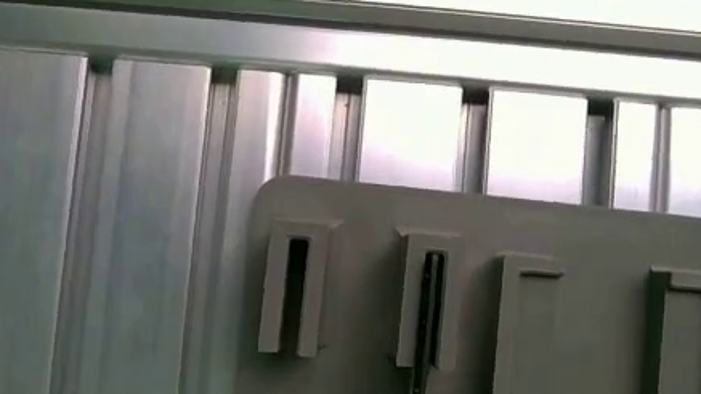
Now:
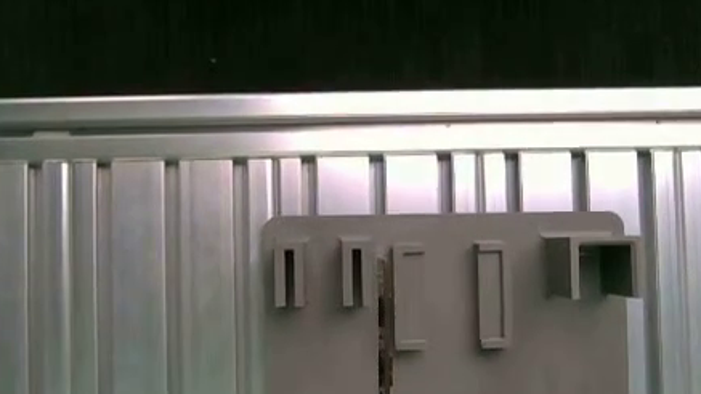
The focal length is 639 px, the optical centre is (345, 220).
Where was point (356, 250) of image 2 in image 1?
[435, 254]
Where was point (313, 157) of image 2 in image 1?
[360, 80]
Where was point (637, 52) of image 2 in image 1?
out of view
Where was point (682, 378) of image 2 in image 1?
out of view
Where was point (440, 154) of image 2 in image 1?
[593, 100]
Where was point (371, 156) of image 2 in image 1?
[466, 89]
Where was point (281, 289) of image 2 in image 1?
[275, 313]
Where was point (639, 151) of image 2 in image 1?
out of view
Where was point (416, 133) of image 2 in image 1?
[551, 59]
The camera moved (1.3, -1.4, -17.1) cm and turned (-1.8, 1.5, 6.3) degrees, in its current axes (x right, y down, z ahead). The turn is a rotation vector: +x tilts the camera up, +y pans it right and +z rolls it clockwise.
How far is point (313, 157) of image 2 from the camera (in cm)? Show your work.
Same point in image 1: (360, 80)
Lens distortion: small
With the camera's turn undone = (360, 80) rotated by (1.8, -1.5, -6.3) degrees = (327, 59)
Parallax in y = 59 - 157 = -98 px
Pixels from centre = 59 - 220 = -161 px
Depth = (focal length × move down - pixels from centre × move ahead) / parallax = (639 × (-1.4) - (-161) × (-17.1)) / (-98) = (-894.6 - 2753.1) / (-98) = -3647.7 / (-98) = 37.2 cm
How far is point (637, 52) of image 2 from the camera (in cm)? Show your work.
Same point in image 1: out of view, so can't triangulate
Estimated depth ≈ 117.9 cm
